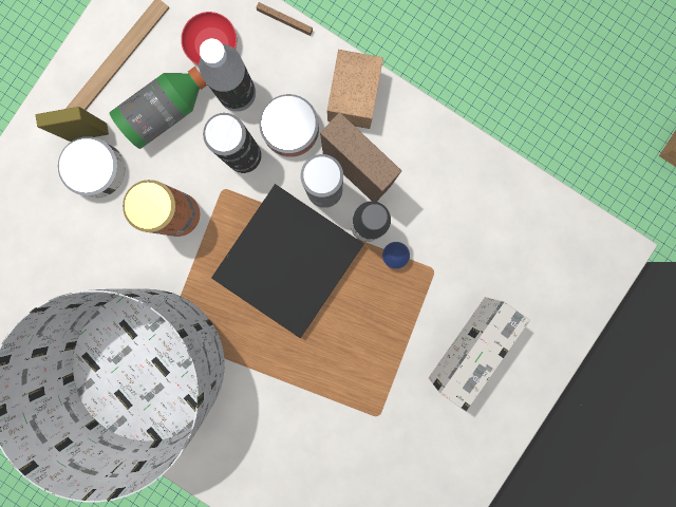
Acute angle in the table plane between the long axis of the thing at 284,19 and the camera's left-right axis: 26 deg
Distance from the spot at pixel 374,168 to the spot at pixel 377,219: 2.6 in
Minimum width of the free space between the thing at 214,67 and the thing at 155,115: 0.3 in
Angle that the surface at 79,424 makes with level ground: 86 deg
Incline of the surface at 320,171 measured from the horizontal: 0 deg
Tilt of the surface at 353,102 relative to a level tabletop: 0 deg
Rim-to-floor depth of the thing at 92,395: 6.6 in
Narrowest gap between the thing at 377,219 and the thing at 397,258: 0.6 in
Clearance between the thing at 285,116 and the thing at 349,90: 0.5 in
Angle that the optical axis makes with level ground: 89 deg
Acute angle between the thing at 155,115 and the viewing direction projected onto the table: 55 deg
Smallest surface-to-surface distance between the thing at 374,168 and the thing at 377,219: 0.4 in
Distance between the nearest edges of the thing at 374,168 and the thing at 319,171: 0.4 in
